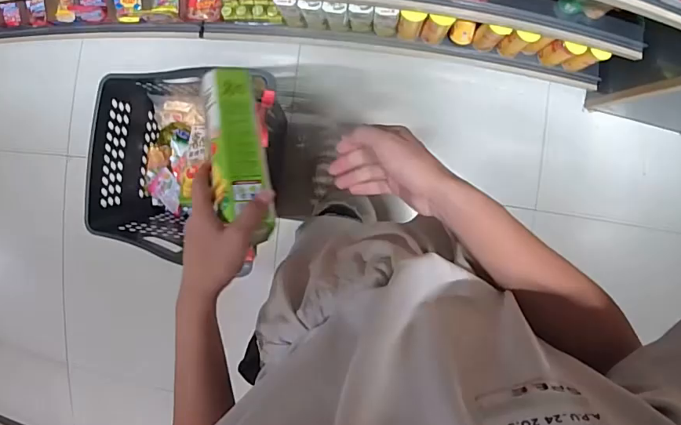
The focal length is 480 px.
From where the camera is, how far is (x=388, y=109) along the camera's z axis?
143.8 centimetres

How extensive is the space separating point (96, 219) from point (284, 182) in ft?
1.937

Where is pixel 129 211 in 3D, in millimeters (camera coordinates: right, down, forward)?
(-546, -6, 1170)

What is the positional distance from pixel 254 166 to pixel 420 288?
24.0 centimetres

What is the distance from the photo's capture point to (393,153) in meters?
0.446

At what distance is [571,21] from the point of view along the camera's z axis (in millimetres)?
1009

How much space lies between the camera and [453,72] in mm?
1419

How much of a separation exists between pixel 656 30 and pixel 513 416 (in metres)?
1.093

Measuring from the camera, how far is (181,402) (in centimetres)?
42.8

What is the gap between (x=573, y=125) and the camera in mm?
1400

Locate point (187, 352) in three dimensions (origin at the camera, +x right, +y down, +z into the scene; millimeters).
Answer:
(-144, 132, 428)

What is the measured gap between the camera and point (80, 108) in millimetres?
1506

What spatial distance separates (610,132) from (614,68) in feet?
0.930

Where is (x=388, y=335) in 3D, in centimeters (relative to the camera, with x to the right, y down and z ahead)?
(3.2, 8.3, 31.8)

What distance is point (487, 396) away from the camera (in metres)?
0.254

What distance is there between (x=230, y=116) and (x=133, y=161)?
30.19 inches

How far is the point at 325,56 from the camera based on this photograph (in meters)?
1.424
